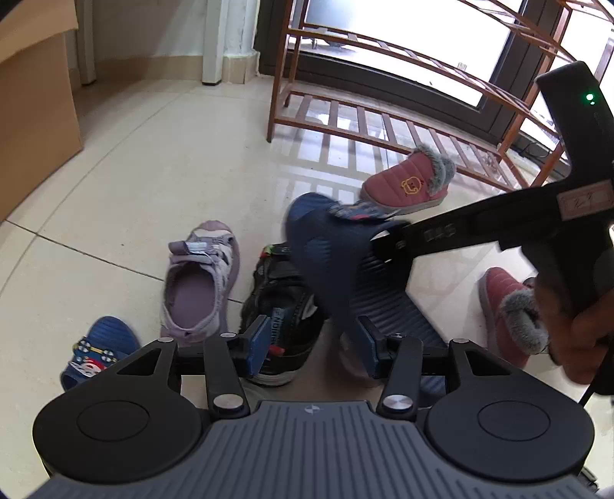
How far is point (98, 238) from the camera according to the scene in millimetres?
349

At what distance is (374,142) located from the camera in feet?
1.873

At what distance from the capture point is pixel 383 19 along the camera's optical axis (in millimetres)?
701

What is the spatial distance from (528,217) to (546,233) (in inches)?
0.52

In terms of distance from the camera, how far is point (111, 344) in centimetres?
23.4

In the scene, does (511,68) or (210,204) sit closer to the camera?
(210,204)

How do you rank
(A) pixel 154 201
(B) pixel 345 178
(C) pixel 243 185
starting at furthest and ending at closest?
1. (B) pixel 345 178
2. (C) pixel 243 185
3. (A) pixel 154 201

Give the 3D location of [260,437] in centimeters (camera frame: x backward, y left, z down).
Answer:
(-4.9, 1.1, 3.8)

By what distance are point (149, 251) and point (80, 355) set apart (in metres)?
0.187

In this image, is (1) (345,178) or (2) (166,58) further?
(2) (166,58)

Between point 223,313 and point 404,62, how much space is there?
1005 mm

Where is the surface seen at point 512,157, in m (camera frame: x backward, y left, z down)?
(-0.878, -0.761, -0.366)

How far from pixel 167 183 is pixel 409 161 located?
0.434 m

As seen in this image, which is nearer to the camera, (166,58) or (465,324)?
(465,324)

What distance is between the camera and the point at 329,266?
0.187 m

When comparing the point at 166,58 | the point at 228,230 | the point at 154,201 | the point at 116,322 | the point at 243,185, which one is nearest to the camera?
the point at 116,322

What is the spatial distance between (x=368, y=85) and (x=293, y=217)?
88.2 centimetres

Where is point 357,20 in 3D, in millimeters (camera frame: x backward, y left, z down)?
(-718, -139, -764)

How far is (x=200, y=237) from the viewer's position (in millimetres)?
339

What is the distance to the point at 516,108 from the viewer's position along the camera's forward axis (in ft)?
1.439

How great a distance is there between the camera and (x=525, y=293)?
30.9 cm

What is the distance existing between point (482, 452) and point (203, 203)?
464 millimetres

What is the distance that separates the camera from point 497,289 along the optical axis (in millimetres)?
385
